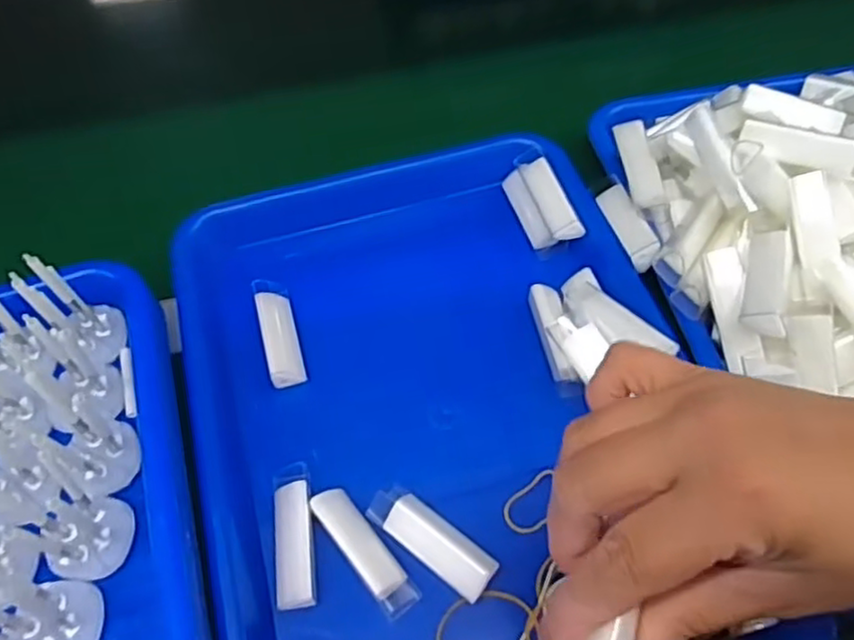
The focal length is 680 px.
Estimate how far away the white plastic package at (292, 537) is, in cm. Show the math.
Edge pixels: (289, 466), (296, 610)
Real span ≈ 6.9 cm
Span in the image = √((296 - 289)² + (610 - 466)²) = 144 px
Distance = focal length · real span / span in the image = 680 · 6.9 / 144 = 32.6 cm
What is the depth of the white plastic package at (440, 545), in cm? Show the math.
Edge pixels: (376, 495), (487, 586)
Real span ≈ 6.7 cm
Span in the image = √((487 - 376)² + (586 - 495)²) = 144 px
Distance = focal length · real span / span in the image = 680 · 6.7 / 144 = 31.6 cm
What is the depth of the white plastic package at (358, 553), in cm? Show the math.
Edge pixels: (320, 492), (406, 609)
Real span ≈ 6.8 cm
Span in the image = √((406 - 320)² + (609 - 492)²) = 145 px
Distance = focal length · real span / span in the image = 680 · 6.8 / 145 = 31.9 cm
